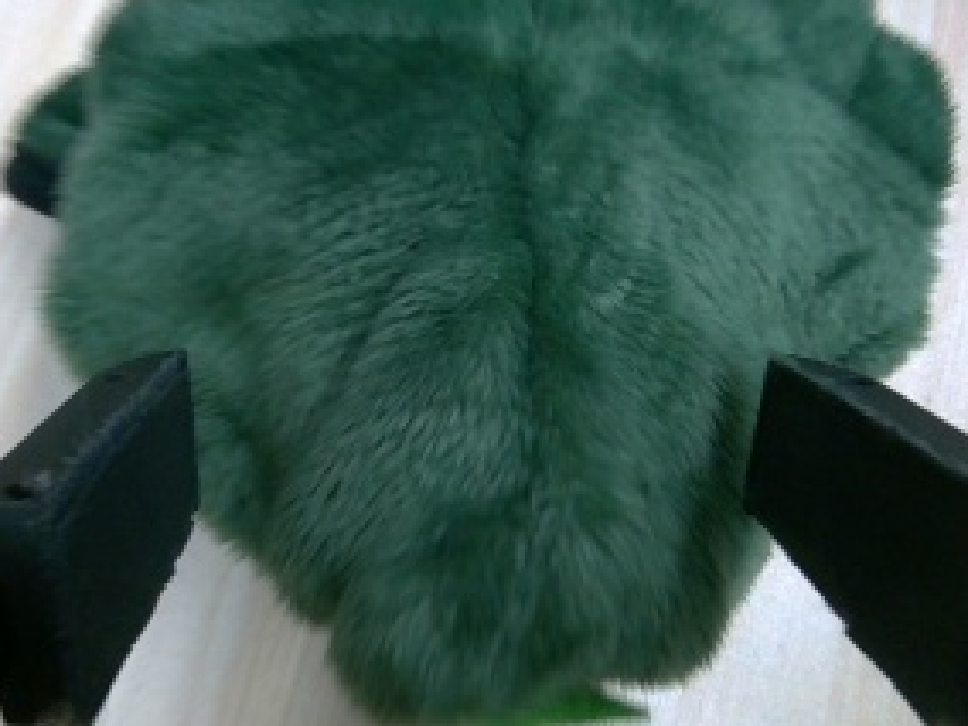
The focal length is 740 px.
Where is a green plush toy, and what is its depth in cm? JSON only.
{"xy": [506, 298], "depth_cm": 9.3}
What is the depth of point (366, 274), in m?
0.097
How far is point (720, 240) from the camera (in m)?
0.105
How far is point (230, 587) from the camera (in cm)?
15.3
